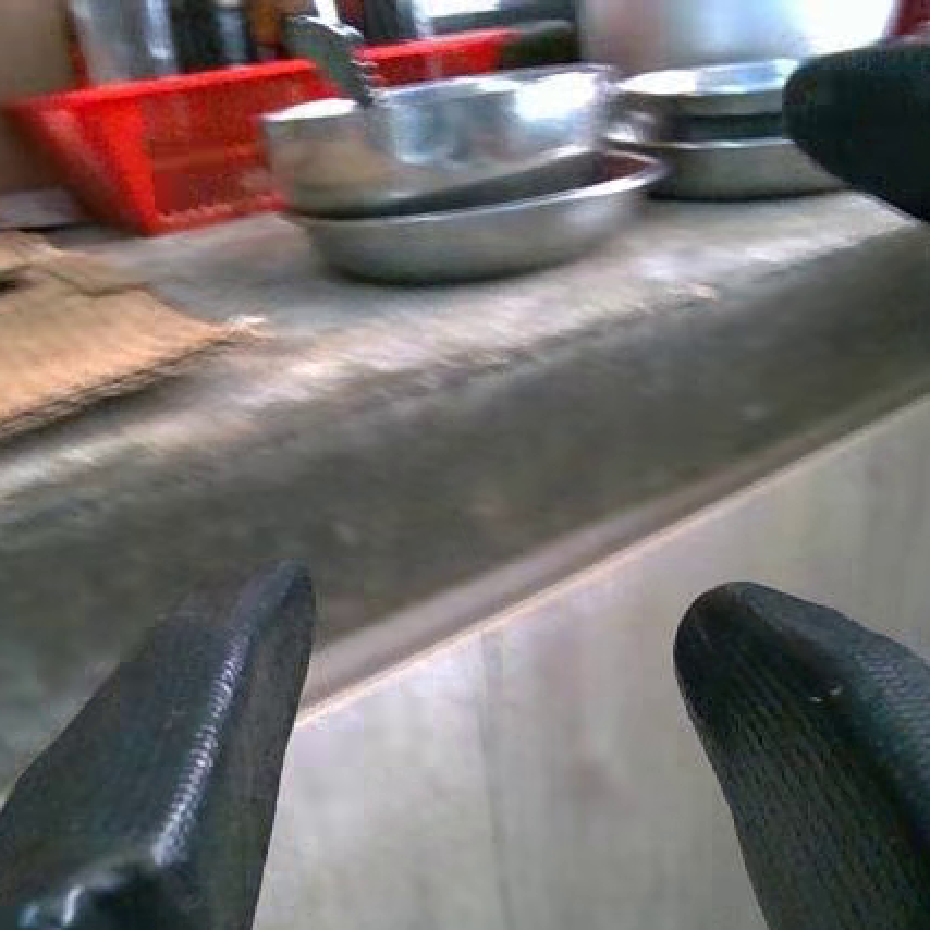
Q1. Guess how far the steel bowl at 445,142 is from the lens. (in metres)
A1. 0.325 m

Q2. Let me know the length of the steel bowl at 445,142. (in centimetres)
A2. 13.5 cm

